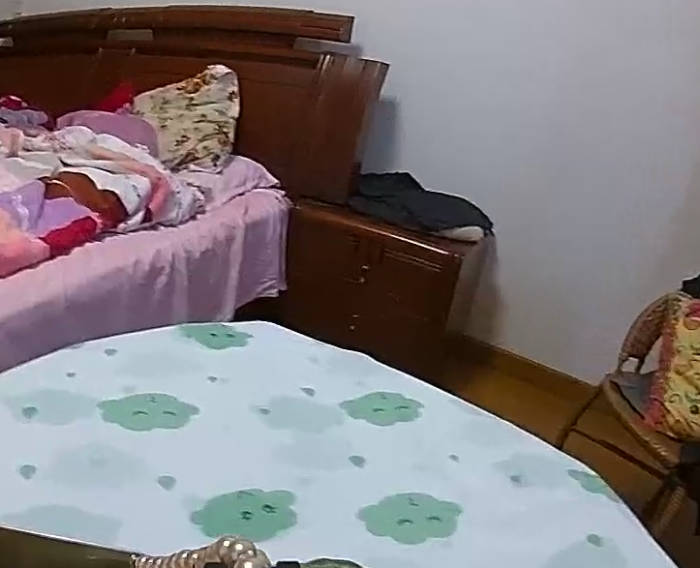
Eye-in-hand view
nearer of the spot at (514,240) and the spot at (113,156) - The spot at (113,156).
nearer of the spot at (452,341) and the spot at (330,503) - The spot at (330,503).
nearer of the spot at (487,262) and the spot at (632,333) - The spot at (632,333).
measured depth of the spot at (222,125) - 181 centimeters.
